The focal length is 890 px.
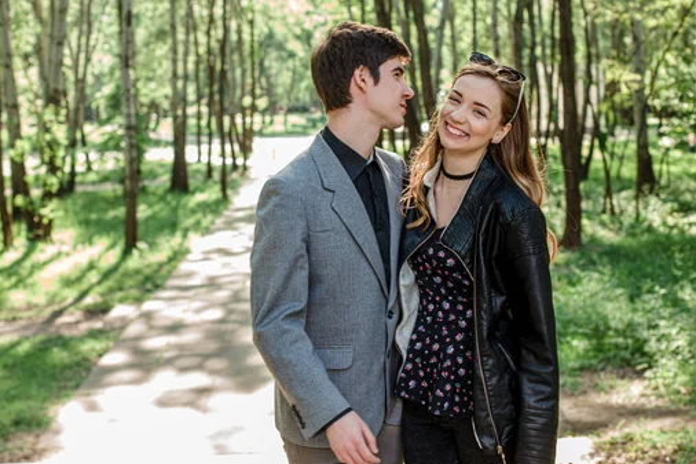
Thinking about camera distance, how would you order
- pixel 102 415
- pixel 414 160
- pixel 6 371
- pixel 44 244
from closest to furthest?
pixel 414 160 < pixel 102 415 < pixel 6 371 < pixel 44 244

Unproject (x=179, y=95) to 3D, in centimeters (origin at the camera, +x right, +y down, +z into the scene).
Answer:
(-461, -373, 2418)

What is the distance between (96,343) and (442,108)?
6844 mm

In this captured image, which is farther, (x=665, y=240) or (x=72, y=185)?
(x=72, y=185)

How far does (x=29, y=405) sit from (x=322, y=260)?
511 centimetres

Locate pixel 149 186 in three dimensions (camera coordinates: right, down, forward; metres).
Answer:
(-5.71, -1.30, 25.40)

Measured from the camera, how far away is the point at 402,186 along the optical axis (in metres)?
2.80

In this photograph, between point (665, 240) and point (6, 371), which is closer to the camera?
point (6, 371)

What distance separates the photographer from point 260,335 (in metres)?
2.40

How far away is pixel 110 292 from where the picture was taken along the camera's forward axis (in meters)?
11.3

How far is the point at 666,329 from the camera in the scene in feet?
23.9

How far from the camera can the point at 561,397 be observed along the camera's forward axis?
649cm

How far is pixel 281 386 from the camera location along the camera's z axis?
2.45 metres

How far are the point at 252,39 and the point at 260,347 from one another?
25.8 meters

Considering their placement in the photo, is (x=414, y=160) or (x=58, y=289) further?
(x=58, y=289)

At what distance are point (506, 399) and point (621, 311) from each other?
6.02m

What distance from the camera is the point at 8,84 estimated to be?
14.3 metres

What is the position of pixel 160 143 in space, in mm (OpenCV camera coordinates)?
(-5102, -2393, 24025)

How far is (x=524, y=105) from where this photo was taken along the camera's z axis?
2.65m

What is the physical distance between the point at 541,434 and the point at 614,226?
12887mm

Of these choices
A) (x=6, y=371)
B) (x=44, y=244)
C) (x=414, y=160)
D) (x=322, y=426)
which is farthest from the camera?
(x=44, y=244)

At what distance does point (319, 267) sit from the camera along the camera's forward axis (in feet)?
8.12

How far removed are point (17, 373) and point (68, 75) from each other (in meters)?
31.9
